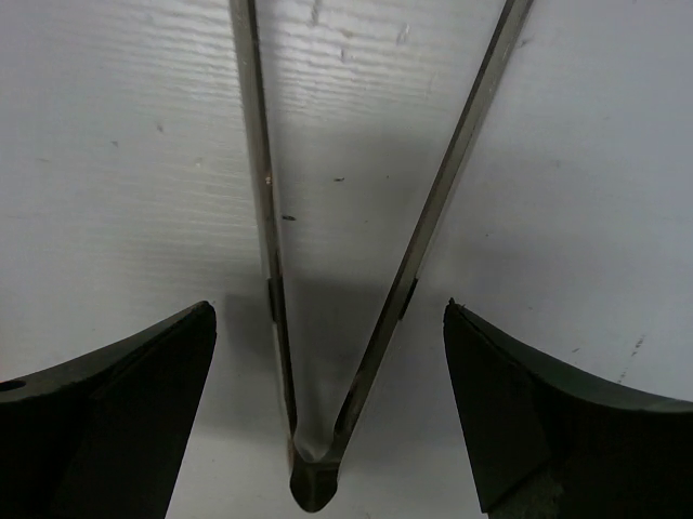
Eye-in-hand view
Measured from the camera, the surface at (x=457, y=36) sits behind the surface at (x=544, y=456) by 0.055 m.
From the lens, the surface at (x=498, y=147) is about 0.140 m away.
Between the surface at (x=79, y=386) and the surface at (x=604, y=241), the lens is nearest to the surface at (x=79, y=386).
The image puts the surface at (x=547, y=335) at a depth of 0.162 m.
